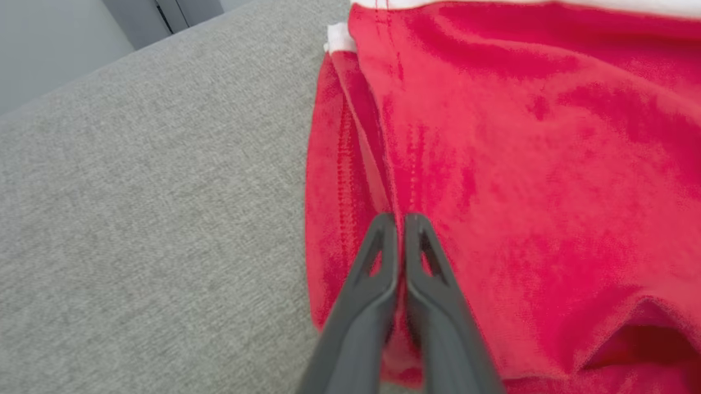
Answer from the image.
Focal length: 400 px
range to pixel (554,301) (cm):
12
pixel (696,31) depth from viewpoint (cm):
16
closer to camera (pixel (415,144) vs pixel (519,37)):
pixel (415,144)
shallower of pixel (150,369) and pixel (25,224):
pixel (150,369)
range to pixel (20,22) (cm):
39
